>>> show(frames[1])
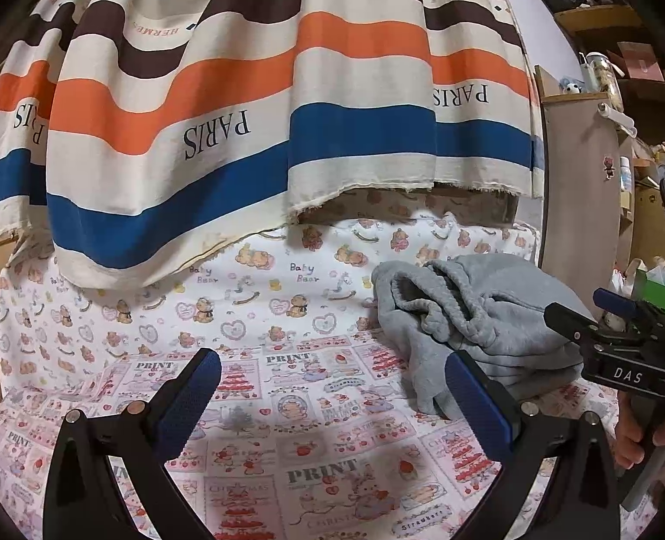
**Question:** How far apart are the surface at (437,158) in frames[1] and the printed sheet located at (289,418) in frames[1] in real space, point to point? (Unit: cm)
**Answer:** Close to 44.9 cm.

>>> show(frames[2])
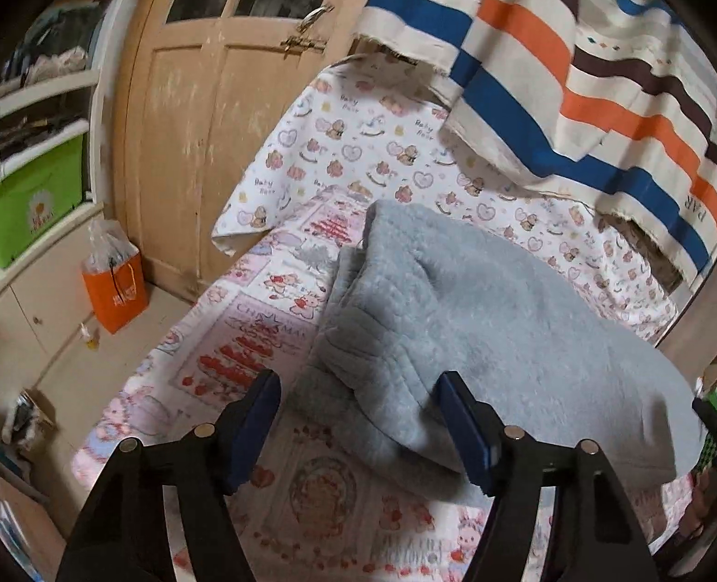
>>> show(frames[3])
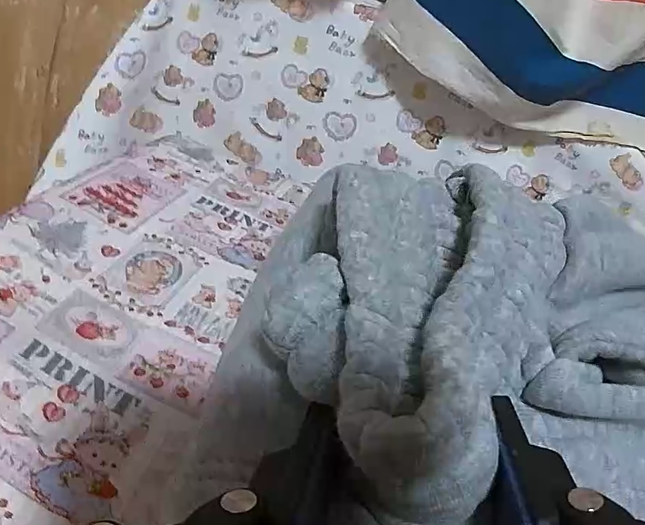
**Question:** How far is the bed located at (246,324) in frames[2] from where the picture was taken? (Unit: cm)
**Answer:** It's roughly 14.7 cm from the lens.

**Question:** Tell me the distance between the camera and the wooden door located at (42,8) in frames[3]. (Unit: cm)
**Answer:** Its depth is about 67.1 cm.

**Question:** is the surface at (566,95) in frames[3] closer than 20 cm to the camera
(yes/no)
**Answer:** no

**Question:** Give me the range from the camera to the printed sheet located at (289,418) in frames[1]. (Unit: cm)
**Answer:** Close to 21.5 cm.

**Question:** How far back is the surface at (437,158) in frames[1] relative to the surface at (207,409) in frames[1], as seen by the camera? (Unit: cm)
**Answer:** Looks like 20.3 cm.

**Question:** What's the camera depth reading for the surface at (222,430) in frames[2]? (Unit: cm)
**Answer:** I'd say 6.8 cm.

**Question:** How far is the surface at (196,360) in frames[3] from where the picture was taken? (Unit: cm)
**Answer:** About 19.1 cm.

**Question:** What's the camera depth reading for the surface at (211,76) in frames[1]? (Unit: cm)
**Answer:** The camera is 20.9 cm from the surface at (211,76) in frames[1].

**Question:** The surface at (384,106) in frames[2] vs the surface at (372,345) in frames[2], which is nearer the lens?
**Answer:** Pretty sure it's the surface at (372,345) in frames[2].

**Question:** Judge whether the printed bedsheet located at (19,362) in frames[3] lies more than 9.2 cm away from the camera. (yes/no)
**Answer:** yes

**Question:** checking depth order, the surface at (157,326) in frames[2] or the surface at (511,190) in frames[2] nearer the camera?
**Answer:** It looks like the surface at (511,190) in frames[2] is nearer.

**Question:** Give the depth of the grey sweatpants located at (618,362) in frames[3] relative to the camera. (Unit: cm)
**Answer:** Depth: 13.4 cm.

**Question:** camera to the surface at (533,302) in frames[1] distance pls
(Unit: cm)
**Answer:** About 25.4 cm.

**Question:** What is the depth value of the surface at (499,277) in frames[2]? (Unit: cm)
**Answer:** The depth is 18.8 cm.

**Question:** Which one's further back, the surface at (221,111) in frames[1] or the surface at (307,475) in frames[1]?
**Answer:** That would be the surface at (221,111) in frames[1].

